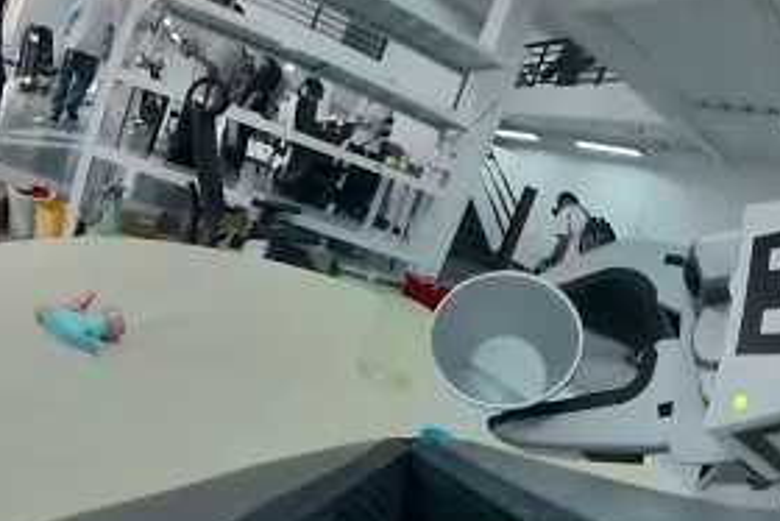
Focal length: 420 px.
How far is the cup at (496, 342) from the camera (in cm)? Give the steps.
True size ≈ 7.9 cm
Edge pixels: (433, 358), (581, 321)
Size in pixels = √((581 - 433)² + (358 - 321)²) = 153 px
Distance = focal length × true size / size in pixels = 420 × 7.9 / 153 = 21.7 cm
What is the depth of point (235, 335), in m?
0.49
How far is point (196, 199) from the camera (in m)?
1.50
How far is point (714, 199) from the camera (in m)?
4.26
